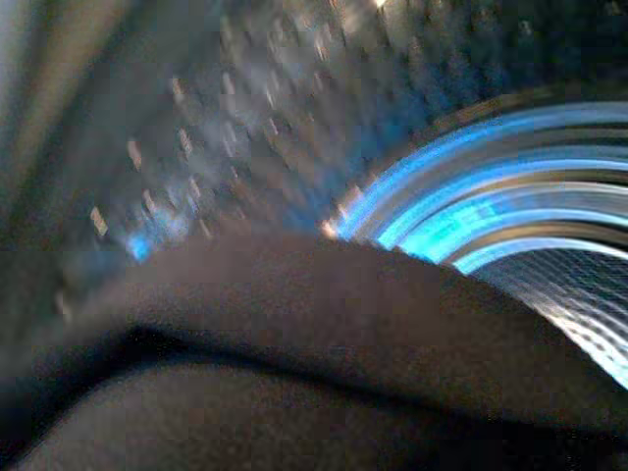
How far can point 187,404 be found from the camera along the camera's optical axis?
0.242 ft

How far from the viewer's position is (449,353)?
0.063 metres

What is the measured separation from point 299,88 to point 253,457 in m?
0.339

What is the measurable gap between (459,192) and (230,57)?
1.017ft

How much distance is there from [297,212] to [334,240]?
35.2 centimetres

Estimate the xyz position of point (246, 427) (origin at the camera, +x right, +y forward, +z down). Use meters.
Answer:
(-0.013, 0.077, 0.038)

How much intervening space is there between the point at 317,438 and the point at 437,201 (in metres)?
0.446

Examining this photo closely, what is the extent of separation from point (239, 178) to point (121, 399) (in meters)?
0.334

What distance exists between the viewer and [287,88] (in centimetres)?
36.1

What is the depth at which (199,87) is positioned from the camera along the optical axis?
0.316m

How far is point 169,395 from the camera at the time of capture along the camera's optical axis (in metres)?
0.069

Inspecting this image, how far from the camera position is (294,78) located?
14.07 inches

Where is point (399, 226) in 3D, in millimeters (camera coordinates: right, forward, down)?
(106, 495, -8)

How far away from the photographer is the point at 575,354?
2.65 inches

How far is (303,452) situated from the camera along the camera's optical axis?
7.7cm

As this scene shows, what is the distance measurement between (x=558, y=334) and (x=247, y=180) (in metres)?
0.342

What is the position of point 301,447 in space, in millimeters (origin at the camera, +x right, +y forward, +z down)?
(-2, 77, 42)

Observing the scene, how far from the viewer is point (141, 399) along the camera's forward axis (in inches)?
2.43
